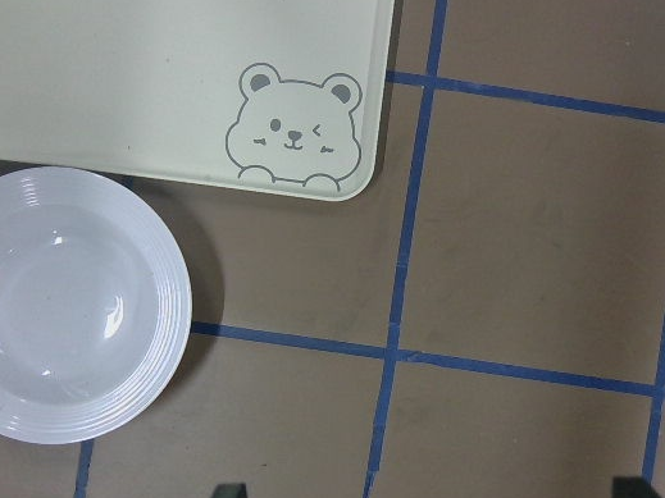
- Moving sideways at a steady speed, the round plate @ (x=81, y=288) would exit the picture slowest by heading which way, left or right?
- right
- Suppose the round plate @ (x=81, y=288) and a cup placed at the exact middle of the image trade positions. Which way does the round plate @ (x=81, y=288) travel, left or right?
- right
